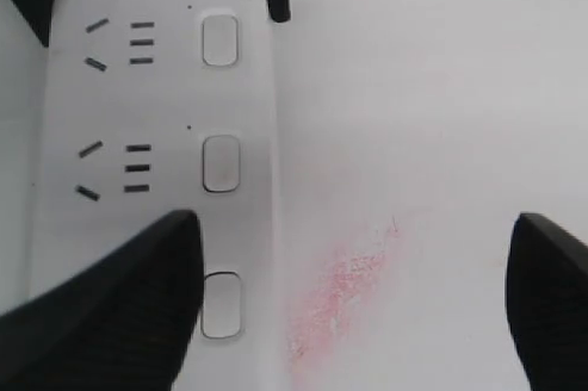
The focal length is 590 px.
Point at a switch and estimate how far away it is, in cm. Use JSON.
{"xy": [220, 303], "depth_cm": 17.4}
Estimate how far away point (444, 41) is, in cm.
23.1
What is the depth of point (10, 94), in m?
0.213
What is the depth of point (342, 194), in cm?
21.4
